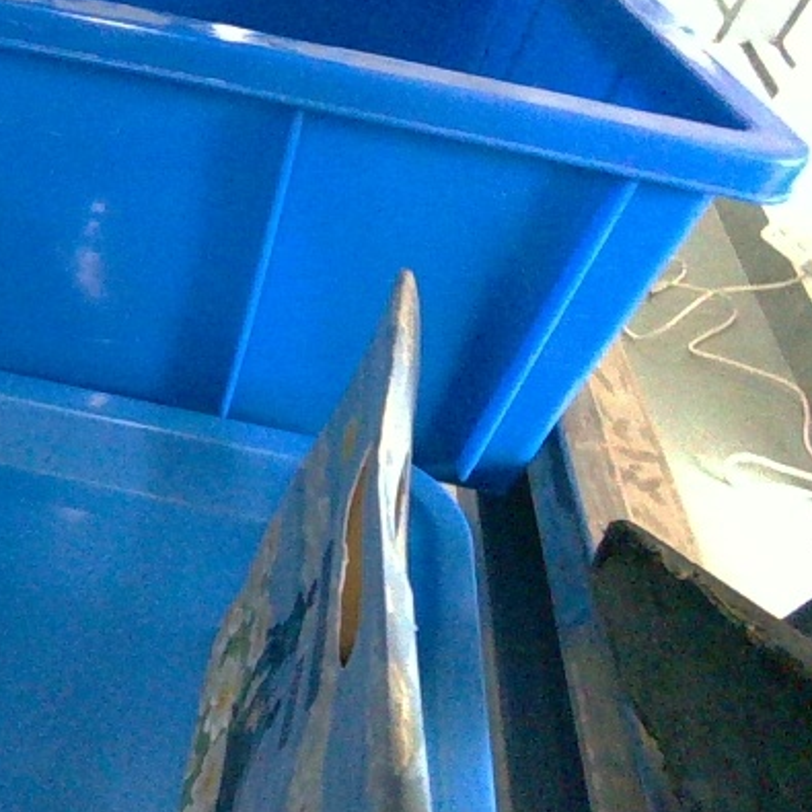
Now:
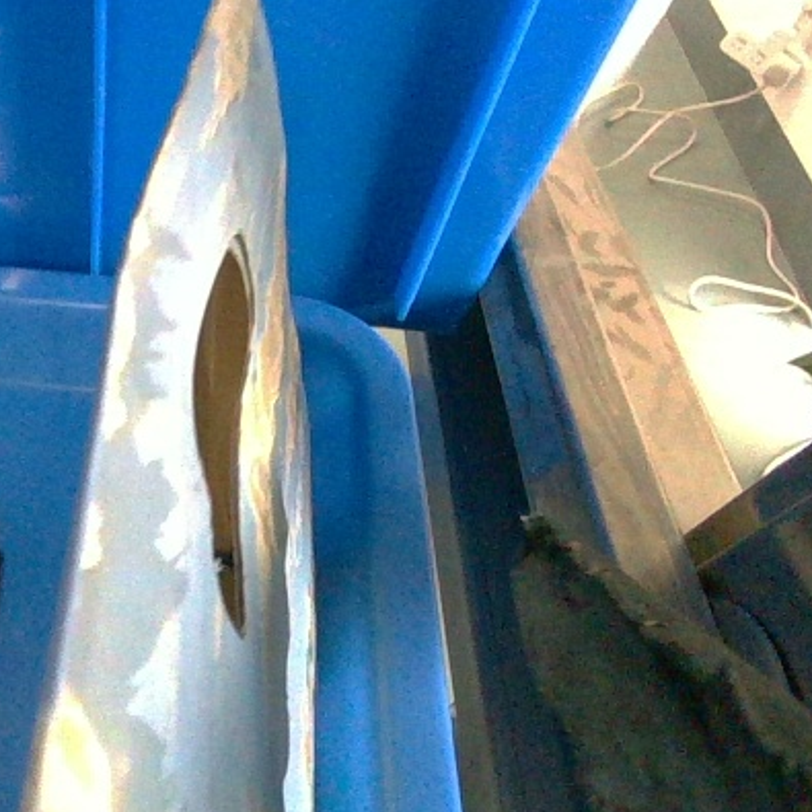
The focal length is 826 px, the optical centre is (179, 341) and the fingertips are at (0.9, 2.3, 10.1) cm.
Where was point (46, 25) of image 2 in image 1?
[218, 255]
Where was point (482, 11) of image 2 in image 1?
[543, 273]
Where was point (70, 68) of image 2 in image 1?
[230, 285]
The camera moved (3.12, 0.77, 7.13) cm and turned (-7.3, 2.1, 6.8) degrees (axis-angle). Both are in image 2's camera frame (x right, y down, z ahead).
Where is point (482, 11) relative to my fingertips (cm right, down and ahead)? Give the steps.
Same point in image 1: (543, 273)
Lens distortion: small
Corrected for the turn = (543, 273) rotated by (7.3, -2.1, -6.8) degrees = (498, 126)
Disparity in y = 126 - 11 = 115 px
Pixels from centre = 126 - 341 = -215 px
Depth = (focal length * move down - pixels from centre * move ahead) / disparity = (826 * 0.77 - (-215) * 7.13) / 115 = (636.02 - (-1532.95)) / 115 = 2168.97 / 115 = 18.9 cm
Right of the camera = (x - centre x) * depth / focal length = (482 - 179) * 18.9 / 826 = 6.9 cm
Down from the camera = (y - centre y) * depth / focal length = (11 - 341) * 18.9 / 826 = -7.6 cm
Offset = (right, down, depth) - fingertips = (6.9, -7.6, 18.9) - (0.9, 2.3, 10.1) = (6.0, -9.9, 8.8) cm
Between the fingers? no
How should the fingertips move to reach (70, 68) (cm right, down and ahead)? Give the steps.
Same point in image 1: (230, 285)
Lens distortion: small
Corrected for the turn = (230, 285) rotated by (7.3, -2.1, -6.8) degrees = (187, 174)
Disparity in x = 187 - 70 = 117 px
Pixels from centre = 187 - 179 = 8 px
Depth = (focal length * move right - pixels from centre * move ahead) / disparity = (826 * 3.12 - 8 * 7.13) / 117 = (2577.12 - 57.04) / 117 = 2520.08 / 117 = 21.5 cm
Right of the camera = (x - centre x) * depth / focal length = (70 - 179) * 21.5 / 826 = -2.8 cm
Down from the camera = (y - centre y) * depth / focal length = (68 - 341) * 21.5 / 826 = -7.1 cm
Offset = (right, down, depth) - fingertips = (-2.8, -7.1, 21.5) - (0.9, 2.3, 10.1) = (-3.7, -9.4, 11.4) cm
Between the fingers? no
